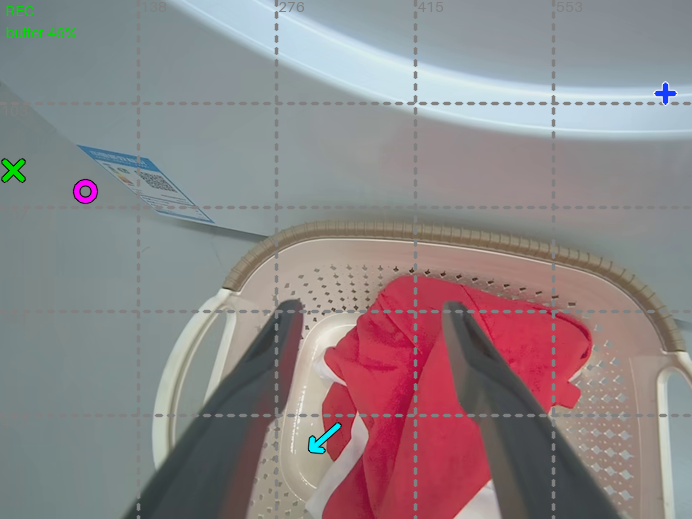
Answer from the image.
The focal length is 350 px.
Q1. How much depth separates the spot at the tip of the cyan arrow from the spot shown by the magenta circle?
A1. 7.5 centimeters more distance.

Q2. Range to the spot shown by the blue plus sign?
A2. I'd say 13.5 centimeters.

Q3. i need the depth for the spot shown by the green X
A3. About 35.4 centimeters.

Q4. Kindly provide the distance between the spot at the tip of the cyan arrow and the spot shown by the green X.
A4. I'd say 37.9 centimeters.

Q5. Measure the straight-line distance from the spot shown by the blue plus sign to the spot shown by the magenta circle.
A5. Just about 43.5 centimeters.

